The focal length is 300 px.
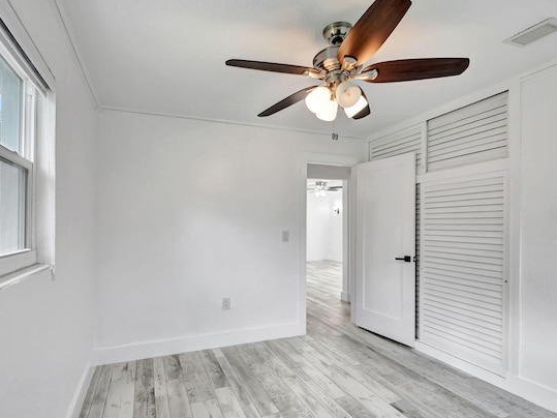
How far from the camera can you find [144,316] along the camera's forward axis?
2.82 m

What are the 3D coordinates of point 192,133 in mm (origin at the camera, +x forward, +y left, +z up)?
(3047, 877, 761)

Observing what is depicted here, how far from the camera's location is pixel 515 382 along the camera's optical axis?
7.70ft

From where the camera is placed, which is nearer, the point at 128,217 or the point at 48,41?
the point at 48,41

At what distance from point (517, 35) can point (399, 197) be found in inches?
67.4

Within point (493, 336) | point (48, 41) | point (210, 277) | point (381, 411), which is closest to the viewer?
point (48, 41)

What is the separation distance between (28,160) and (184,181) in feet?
5.63

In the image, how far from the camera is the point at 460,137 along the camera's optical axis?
9.20 feet

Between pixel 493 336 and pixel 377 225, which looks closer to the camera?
pixel 493 336

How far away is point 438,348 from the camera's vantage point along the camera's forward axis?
291cm

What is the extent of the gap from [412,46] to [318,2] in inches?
28.7

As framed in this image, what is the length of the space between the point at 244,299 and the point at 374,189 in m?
1.91

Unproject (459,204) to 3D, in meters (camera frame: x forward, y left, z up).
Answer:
(2.77, -1.58, 0.04)

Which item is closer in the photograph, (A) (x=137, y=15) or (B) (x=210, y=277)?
(A) (x=137, y=15)

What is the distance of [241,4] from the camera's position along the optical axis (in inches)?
58.6

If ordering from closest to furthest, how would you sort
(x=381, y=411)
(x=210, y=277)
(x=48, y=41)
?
(x=48, y=41) < (x=381, y=411) < (x=210, y=277)

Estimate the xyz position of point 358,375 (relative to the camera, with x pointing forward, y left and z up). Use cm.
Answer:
(258, -65, -138)

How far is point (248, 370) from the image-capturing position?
2.61m

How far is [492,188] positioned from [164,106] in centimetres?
288

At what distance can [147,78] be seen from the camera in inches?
87.5

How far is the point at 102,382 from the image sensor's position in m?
2.35

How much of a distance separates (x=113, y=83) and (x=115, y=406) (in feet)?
7.73

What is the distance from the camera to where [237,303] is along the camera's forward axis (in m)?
3.18
